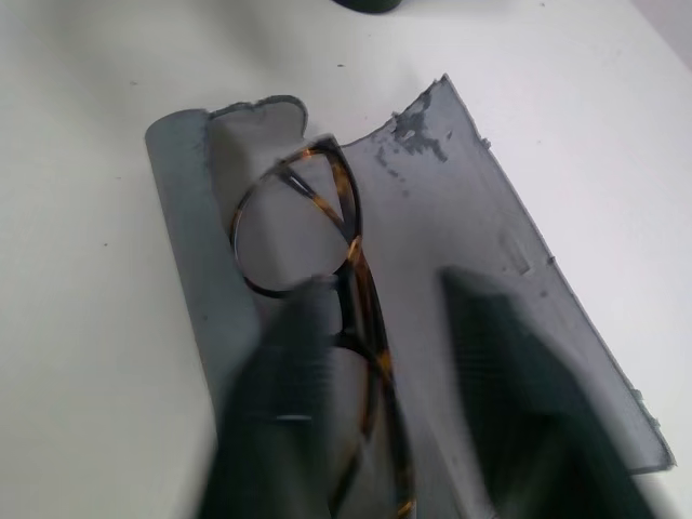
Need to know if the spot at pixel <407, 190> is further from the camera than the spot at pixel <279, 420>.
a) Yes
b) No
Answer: a) Yes
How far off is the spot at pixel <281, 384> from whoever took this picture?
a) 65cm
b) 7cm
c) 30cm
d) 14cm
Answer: b) 7cm
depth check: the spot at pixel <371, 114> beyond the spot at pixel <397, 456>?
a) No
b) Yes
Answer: b) Yes
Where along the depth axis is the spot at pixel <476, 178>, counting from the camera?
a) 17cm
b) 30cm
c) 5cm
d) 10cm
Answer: a) 17cm
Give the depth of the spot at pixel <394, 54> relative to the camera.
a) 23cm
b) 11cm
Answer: a) 23cm
